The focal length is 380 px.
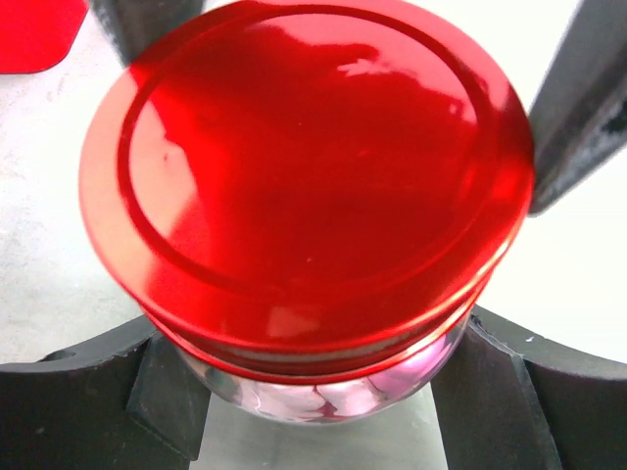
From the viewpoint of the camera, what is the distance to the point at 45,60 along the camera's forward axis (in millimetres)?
250

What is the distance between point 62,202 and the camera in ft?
0.673

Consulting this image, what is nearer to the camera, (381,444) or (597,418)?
(597,418)

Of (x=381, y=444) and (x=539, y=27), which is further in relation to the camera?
(x=539, y=27)

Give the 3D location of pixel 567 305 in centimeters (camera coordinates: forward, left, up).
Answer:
(17.1, -11.2, -3.2)

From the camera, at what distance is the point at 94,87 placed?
0.245 metres

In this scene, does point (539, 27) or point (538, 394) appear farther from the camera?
point (539, 27)

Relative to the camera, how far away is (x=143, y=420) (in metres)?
0.081

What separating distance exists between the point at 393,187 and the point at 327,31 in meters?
0.031

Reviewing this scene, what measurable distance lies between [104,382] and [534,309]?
6.69 inches

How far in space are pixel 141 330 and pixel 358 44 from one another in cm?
7.8

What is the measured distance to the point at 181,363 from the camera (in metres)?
0.102

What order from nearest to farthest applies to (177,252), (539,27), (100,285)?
(177,252) → (100,285) → (539,27)

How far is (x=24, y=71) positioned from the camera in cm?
25.1

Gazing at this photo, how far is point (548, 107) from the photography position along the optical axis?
51mm

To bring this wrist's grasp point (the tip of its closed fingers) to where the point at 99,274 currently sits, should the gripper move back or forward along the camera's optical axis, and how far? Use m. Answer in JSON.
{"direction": "forward", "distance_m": 0.036}

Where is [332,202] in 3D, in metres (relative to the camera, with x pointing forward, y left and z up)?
(0.052, -0.002, 0.005)

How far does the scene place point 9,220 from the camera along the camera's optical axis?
20.1 cm

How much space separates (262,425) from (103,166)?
131 millimetres

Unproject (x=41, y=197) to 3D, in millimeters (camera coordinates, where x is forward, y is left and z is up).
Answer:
(207, 151, 21)

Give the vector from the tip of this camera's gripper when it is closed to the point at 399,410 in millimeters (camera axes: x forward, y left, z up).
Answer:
(4, -32, -51)

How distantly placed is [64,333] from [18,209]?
81 mm

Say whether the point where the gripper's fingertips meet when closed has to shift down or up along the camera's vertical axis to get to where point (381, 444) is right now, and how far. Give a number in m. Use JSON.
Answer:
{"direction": "down", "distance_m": 0.062}

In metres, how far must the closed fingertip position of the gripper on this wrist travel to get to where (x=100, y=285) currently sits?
0.111

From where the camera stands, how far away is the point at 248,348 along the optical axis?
47 millimetres

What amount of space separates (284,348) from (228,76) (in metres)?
0.041

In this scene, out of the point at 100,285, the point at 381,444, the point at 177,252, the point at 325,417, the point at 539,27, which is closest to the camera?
the point at 177,252
